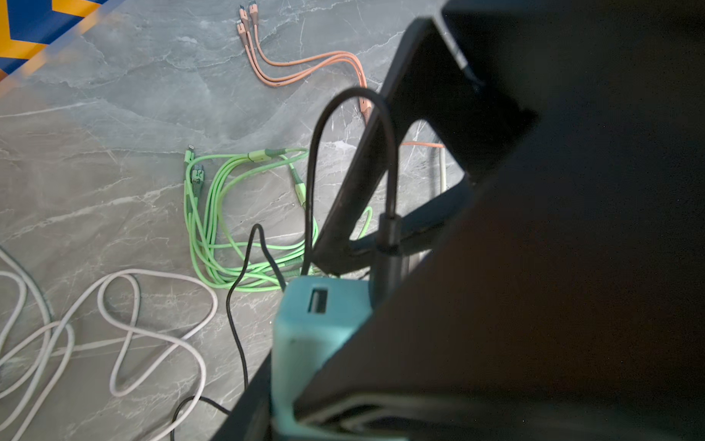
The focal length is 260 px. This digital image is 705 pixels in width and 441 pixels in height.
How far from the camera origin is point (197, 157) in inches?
10.99

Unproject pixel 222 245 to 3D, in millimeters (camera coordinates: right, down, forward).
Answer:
(-130, 23, 253)

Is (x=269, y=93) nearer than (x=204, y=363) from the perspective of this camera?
No

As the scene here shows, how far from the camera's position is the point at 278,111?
30.6 cm

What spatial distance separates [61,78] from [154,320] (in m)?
0.28

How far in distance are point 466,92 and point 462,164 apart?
0.068ft

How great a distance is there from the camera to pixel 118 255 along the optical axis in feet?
0.81

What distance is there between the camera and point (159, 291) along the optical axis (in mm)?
244

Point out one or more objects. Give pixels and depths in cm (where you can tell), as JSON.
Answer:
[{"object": "teal charger", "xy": [314, 336], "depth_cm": 6.5}, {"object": "plug", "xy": [386, 242]}, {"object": "coiled green cable", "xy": [223, 209]}]

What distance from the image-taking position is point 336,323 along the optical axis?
67 millimetres

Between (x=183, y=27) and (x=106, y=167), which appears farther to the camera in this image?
(x=183, y=27)

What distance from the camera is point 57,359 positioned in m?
0.22

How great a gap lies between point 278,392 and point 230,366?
0.705 ft

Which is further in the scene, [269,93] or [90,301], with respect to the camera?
[269,93]

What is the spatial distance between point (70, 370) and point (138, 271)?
91mm

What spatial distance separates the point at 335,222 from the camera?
0.09 metres

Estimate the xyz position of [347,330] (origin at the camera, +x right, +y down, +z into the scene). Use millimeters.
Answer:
(-1, 26, 66)

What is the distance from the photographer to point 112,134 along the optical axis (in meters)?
0.27
